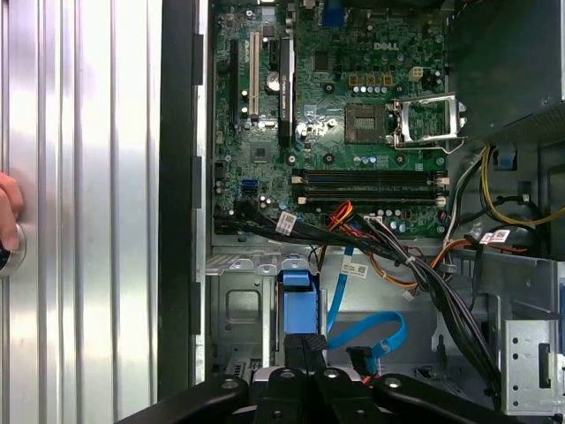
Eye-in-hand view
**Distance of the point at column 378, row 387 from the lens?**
0.108 m.

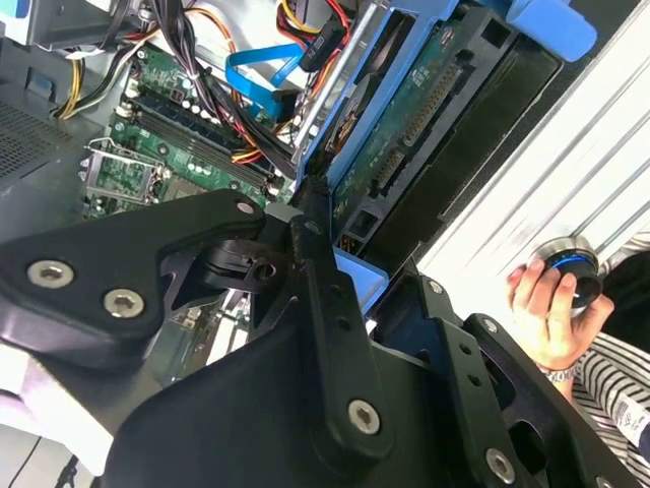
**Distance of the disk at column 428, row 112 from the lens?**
0.102 m.

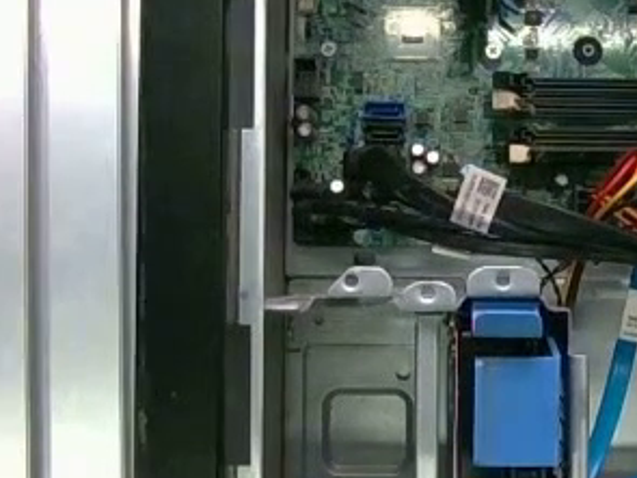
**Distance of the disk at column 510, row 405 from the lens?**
0.201 m.

